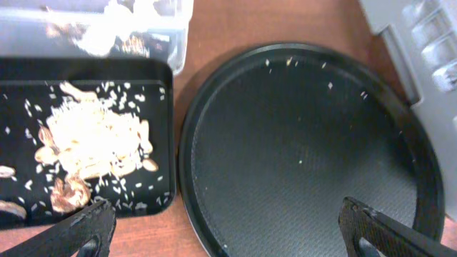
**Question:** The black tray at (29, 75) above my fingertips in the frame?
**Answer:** yes

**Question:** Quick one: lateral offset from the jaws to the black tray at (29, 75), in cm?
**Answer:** left: 24.6

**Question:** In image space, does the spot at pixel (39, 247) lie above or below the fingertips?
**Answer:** below

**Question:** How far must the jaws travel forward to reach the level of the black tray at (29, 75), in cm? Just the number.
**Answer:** 21.2

